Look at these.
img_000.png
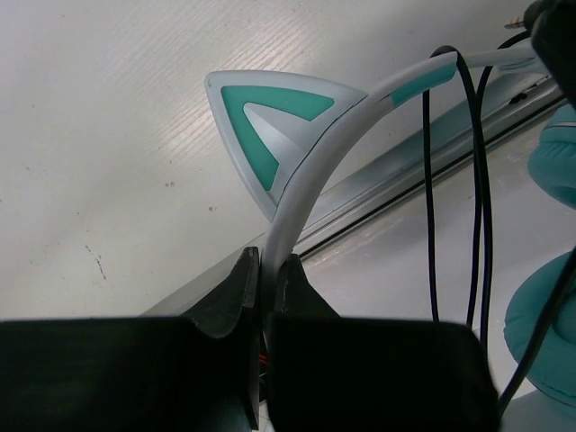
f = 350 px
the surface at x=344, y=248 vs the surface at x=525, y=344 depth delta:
144 mm
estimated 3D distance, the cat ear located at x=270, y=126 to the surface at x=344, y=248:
201 mm
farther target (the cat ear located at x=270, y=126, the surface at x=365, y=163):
The surface at x=365, y=163
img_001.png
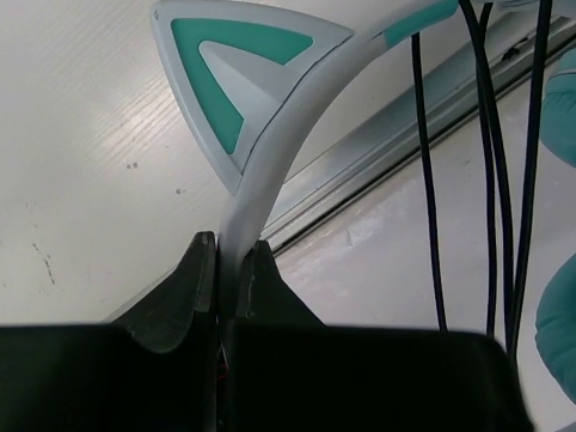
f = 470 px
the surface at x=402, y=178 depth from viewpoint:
342 mm
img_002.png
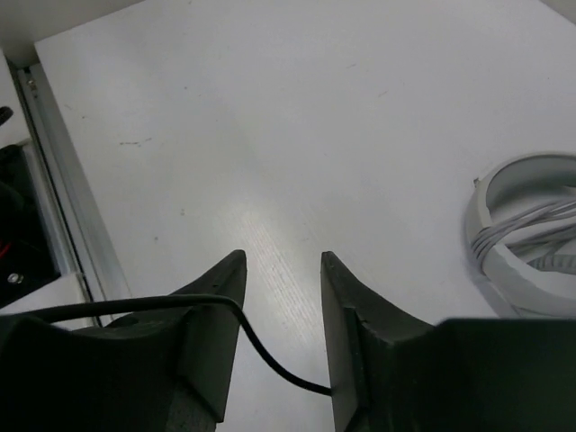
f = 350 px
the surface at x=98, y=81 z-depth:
490 mm
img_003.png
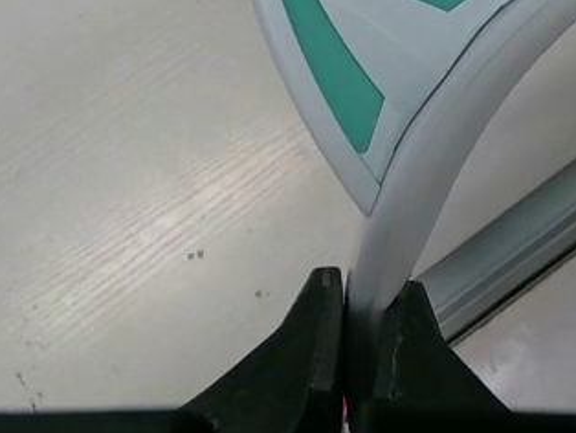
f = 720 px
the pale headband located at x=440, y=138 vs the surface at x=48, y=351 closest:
The pale headband located at x=440, y=138
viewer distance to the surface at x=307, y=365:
93 mm
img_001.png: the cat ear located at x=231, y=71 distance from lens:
117 mm
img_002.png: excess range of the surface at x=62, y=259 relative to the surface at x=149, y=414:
313 mm
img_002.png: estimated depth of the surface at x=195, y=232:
387 mm
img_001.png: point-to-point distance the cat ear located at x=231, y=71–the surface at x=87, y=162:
274 mm
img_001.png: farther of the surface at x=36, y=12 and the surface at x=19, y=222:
The surface at x=19, y=222
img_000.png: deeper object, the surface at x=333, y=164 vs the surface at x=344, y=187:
The surface at x=344, y=187
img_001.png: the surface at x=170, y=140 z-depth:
343 mm
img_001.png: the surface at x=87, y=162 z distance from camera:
352 mm
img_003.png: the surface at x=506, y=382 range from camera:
392 mm
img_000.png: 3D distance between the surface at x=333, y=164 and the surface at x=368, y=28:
165 mm
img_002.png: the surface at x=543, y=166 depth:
367 mm
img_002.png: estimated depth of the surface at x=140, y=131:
450 mm
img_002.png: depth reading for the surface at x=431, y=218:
384 mm
